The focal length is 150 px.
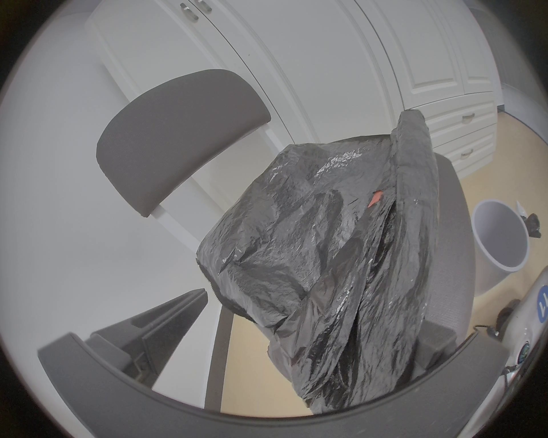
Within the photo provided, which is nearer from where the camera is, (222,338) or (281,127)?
(281,127)

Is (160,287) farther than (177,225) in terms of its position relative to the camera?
Yes

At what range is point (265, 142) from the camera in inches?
16.13

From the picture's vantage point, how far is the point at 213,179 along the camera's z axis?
540 mm

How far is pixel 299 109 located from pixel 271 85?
10.9 centimetres

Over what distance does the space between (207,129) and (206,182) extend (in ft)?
1.09

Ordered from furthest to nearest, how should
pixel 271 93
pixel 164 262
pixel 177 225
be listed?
1. pixel 164 262
2. pixel 271 93
3. pixel 177 225

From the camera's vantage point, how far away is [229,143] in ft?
0.94

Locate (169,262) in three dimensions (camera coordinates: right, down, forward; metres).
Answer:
(-0.407, 0.170, 0.493)

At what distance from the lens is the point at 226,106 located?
26.7 centimetres

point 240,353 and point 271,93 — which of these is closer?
point 271,93

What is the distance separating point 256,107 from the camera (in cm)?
31.2

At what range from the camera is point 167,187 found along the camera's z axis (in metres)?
0.22

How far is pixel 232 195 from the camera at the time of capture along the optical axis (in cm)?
58.6

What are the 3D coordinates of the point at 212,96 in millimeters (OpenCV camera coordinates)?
(-132, -265, 247)

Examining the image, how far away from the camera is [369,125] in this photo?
0.37 meters

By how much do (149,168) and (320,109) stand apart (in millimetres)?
455

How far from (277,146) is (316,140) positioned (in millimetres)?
140

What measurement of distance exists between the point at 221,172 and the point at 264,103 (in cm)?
28.4

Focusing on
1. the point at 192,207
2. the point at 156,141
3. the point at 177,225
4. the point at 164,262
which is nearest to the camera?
the point at 156,141

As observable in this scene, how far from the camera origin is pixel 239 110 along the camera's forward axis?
0.941ft

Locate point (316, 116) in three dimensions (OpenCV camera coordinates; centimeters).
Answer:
(12.9, -31.0, 37.7)

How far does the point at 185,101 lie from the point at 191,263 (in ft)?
1.86
